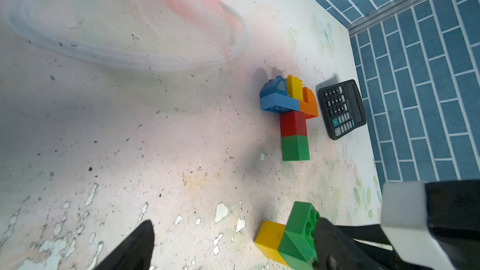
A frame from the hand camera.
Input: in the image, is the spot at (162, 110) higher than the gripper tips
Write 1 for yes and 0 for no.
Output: 1.
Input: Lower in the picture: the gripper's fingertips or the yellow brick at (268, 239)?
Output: The yellow brick at (268, 239).
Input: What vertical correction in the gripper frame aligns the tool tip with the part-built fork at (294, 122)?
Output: Down: 0.058 meters.
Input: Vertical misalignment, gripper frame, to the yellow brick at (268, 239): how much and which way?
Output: Down: 0.144 meters.
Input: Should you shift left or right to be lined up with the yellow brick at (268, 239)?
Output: Right.
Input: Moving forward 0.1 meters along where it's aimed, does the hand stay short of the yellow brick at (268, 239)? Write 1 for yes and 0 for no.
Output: 0
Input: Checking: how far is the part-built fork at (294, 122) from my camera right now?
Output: 0.305 meters.
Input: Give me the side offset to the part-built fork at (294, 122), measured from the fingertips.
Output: Right: 0.099 meters.
